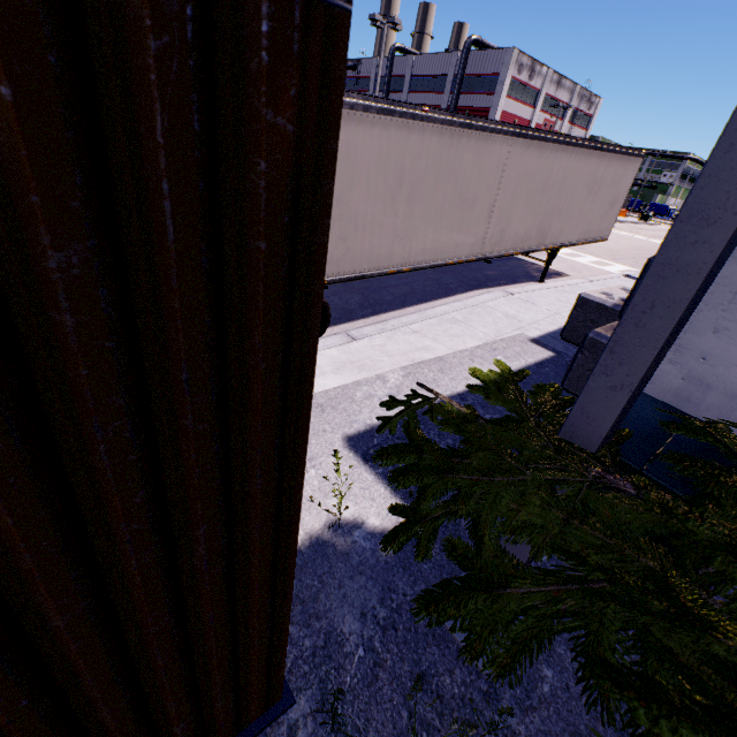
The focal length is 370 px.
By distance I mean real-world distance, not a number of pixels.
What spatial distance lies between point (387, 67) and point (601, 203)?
5568cm

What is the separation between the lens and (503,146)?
305 inches

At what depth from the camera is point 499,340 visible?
713 centimetres

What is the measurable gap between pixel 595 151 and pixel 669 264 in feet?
37.8

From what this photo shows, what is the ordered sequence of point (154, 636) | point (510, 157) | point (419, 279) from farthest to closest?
point (419, 279) > point (510, 157) > point (154, 636)

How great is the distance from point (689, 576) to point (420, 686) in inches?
46.6

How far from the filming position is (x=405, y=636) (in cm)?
248

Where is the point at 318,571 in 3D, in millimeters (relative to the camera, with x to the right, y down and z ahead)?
(-380, 1542, 2795)

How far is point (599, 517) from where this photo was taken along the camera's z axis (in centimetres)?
141

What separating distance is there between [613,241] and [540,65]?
3206cm

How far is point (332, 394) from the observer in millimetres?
4734

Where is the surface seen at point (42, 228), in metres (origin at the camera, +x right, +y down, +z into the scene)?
(-0.47, -0.20, 0.53)

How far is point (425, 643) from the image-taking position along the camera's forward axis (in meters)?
2.46

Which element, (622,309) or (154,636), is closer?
(154,636)

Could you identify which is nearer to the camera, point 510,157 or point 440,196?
point 440,196

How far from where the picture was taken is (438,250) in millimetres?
8055

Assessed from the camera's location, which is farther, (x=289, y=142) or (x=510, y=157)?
(x=510, y=157)

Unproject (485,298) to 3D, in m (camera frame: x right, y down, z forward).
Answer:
(2.87, -1.71, 9.04)

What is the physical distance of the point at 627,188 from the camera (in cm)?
1239

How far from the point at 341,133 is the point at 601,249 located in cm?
2283

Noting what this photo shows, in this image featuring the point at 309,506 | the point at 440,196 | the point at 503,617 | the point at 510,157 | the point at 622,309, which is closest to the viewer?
the point at 503,617

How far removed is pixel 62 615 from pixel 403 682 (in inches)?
85.2

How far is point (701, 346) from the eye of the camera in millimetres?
3330
